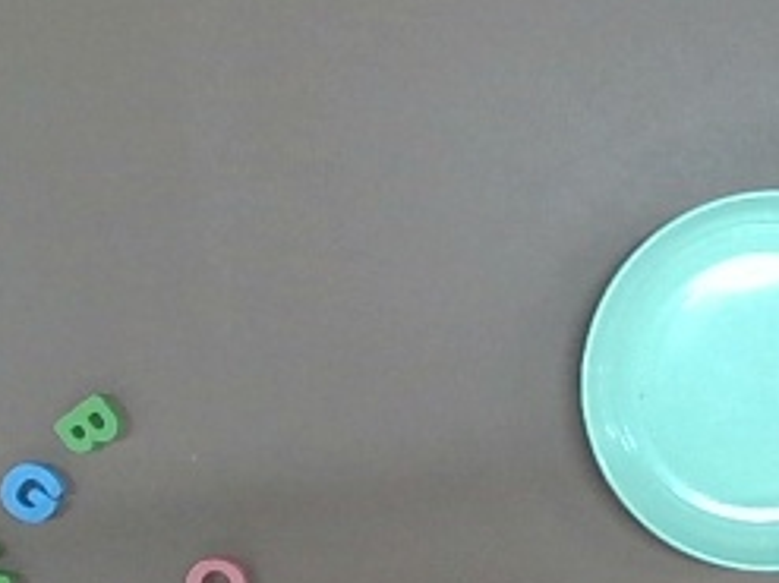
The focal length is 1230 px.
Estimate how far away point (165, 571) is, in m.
0.67
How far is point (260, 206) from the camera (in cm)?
64.7
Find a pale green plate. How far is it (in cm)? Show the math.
Location: (771, 379)
Edge pixels: (771, 193), (771, 568)
Size in pixels = 568 − 193 = 375 px
True size ≈ 19.6 cm
Depth = focal length × true size ÷ size in pixels = 1230 × 19.6 ÷ 375 = 64.3 cm
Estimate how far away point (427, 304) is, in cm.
65.3
